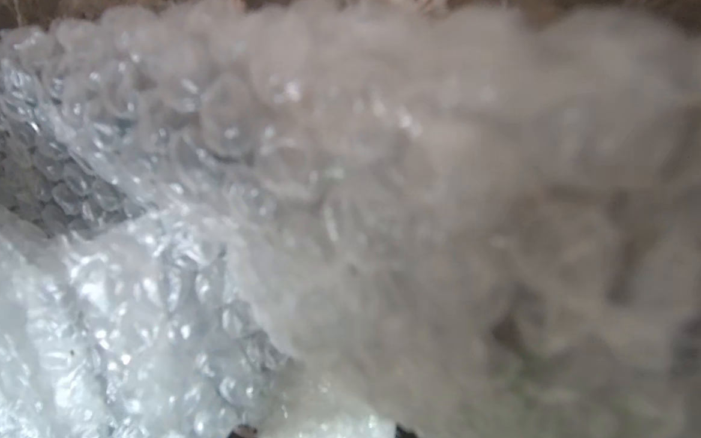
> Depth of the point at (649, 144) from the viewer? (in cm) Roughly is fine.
8 centimeters
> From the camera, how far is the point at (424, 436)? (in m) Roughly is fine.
0.10 meters
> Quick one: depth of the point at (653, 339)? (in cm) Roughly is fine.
9 centimeters
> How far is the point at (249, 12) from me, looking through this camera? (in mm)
93 millimeters
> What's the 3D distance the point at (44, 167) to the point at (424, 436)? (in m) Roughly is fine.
0.12 meters
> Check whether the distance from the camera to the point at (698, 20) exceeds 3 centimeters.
yes
